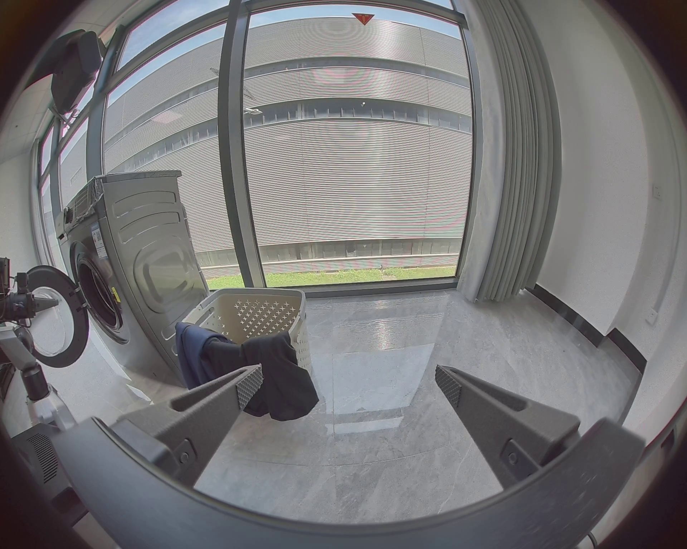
Say whether pixel (261, 282) sits closer to the lens than the ribbed grey building located at (358, 178) does.
No

Which is at less depth: pixel (178, 269) or pixel (455, 311)?
pixel (178, 269)

Which is further off, pixel (504, 174) or pixel (327, 440)?
pixel (504, 174)

how far away is the ribbed grey building located at (358, 178) from pixel (455, 311)
Give it in centimeters. Digits only.
97.8

